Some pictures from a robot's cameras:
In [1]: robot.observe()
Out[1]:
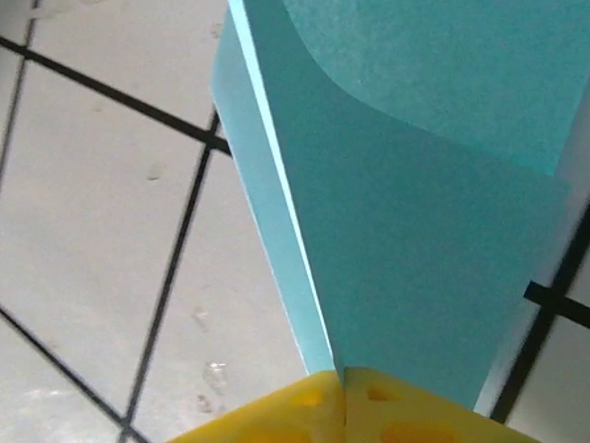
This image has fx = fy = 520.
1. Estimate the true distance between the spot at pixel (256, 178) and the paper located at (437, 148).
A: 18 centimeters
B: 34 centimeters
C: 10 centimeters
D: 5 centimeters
D: 5 centimeters
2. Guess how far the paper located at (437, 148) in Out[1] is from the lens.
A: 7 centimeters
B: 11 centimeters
B: 11 centimeters
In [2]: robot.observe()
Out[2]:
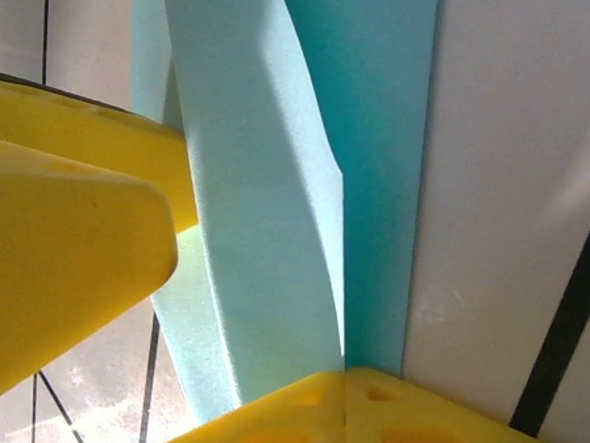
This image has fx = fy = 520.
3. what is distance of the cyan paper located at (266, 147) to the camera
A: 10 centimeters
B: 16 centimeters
A: 10 centimeters
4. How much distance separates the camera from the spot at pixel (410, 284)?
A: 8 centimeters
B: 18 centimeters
A: 8 centimeters
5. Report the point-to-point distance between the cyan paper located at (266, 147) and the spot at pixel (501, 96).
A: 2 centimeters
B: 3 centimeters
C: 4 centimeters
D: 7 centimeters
C: 4 centimeters
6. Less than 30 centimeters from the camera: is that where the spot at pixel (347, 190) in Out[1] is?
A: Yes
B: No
A: Yes
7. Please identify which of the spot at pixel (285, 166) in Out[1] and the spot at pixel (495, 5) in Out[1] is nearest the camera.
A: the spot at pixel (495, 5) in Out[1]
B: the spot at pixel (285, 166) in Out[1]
A: the spot at pixel (495, 5) in Out[1]
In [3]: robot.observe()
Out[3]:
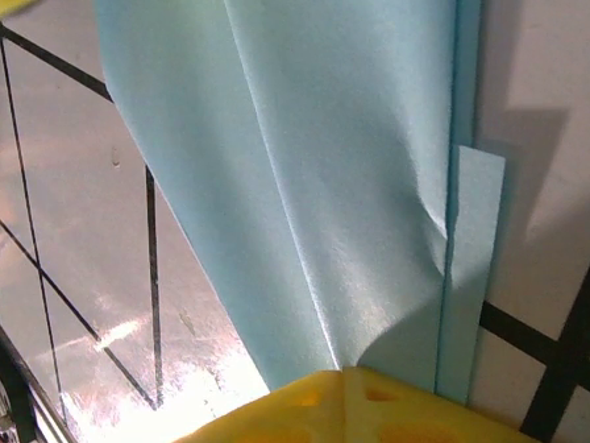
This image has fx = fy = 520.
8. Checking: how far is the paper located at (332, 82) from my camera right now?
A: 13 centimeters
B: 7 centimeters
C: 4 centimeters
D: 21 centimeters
B: 7 centimeters
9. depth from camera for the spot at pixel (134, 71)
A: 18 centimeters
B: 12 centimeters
B: 12 centimeters
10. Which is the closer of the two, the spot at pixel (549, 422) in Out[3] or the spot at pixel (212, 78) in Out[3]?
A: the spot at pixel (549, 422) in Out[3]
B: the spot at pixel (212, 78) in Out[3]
A: the spot at pixel (549, 422) in Out[3]
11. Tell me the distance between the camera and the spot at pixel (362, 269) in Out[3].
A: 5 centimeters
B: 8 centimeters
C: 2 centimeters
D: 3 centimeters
B: 8 centimeters
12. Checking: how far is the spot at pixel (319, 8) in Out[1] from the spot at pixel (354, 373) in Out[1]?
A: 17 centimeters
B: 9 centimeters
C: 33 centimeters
B: 9 centimeters
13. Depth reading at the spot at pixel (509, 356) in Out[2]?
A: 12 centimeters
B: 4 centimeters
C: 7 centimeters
C: 7 centimeters
